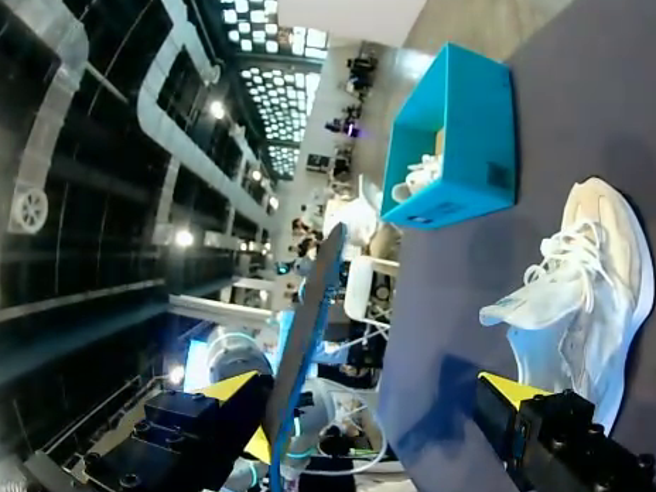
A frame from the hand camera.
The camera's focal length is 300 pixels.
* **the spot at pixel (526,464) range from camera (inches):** 2.0
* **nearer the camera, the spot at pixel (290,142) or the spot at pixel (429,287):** spot at pixel (429,287)
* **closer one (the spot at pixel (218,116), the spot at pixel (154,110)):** spot at pixel (154,110)
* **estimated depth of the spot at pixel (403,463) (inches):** 24.4
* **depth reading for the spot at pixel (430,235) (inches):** 29.3
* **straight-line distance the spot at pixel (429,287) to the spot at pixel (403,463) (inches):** 19.2
